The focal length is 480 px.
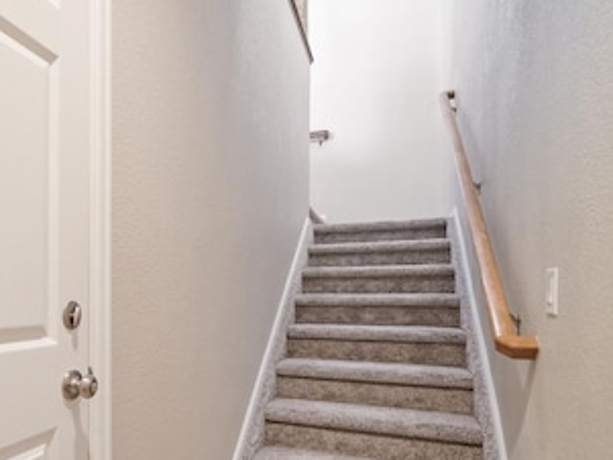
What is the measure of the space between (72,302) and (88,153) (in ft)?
1.04

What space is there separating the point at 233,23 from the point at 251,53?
10.9 inches

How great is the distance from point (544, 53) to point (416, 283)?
60.3 inches

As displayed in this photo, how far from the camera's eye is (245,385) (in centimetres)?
194

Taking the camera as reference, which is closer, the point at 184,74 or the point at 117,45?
the point at 117,45

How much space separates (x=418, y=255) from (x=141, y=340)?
2323 mm

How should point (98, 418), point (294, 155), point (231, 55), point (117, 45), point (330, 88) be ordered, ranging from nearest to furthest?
point (98, 418) < point (117, 45) < point (231, 55) < point (294, 155) < point (330, 88)

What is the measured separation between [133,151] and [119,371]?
1.77 ft

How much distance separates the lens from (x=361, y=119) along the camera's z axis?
14.5 feet

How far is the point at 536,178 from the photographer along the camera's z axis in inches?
63.9

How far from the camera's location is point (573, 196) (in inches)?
51.6

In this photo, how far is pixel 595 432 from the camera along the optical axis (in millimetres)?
1077

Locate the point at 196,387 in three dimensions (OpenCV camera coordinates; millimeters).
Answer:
(-363, 510, 1445)

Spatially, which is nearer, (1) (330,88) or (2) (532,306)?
(2) (532,306)

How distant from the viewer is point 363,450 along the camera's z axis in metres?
1.93

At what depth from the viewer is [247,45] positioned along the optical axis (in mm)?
2198

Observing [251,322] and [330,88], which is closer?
[251,322]

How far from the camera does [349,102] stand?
4446mm

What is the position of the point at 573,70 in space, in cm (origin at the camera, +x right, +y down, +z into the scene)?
(58, -36, 136)

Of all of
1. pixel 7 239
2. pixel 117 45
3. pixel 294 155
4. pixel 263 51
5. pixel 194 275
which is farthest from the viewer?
pixel 294 155

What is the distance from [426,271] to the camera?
2.89 metres

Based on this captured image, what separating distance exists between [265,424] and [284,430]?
0.27 feet

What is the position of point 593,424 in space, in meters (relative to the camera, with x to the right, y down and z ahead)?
(0.55, 0.40, 1.09)
